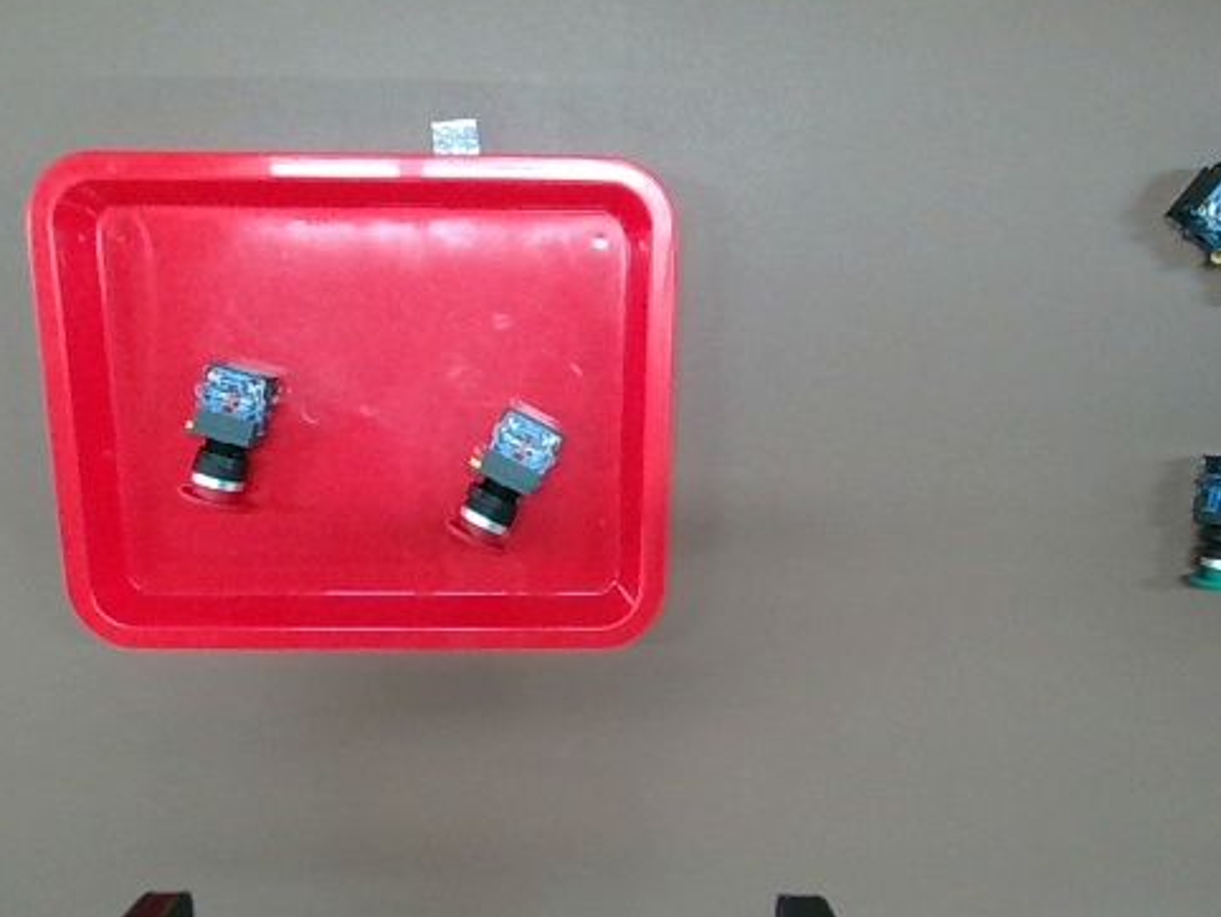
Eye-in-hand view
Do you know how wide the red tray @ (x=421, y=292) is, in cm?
about 33 cm
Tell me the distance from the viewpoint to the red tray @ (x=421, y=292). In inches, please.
about 21 in
